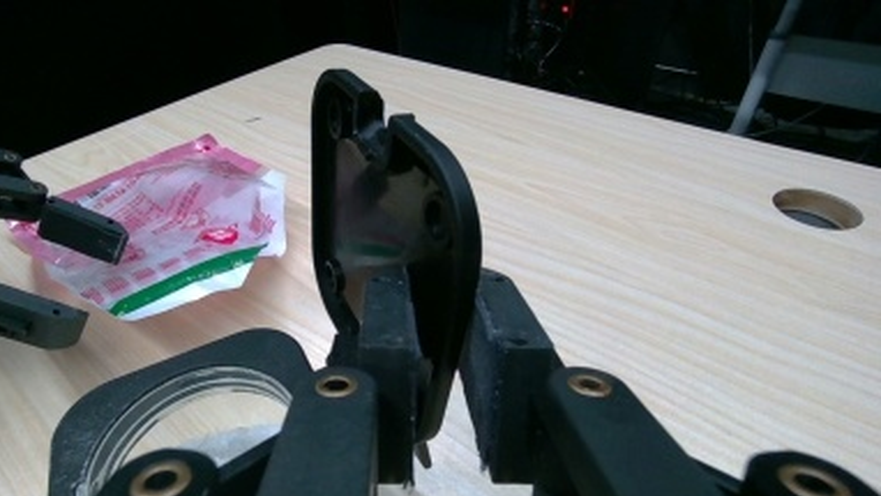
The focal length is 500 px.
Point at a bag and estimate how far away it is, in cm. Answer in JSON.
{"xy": [162, 224], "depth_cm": 30.7}
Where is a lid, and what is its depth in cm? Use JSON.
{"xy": [400, 243], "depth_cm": 8.8}
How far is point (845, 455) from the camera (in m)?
0.21
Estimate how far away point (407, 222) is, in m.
0.08
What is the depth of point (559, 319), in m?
0.27
